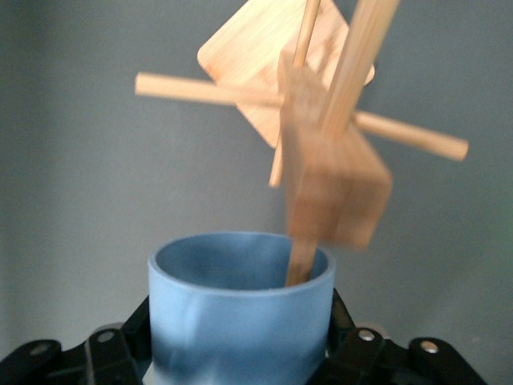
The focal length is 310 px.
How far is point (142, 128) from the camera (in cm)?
43.2
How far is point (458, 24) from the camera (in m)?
0.35
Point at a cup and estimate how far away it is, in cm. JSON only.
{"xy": [228, 326], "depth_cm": 9.5}
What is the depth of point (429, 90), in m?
0.39
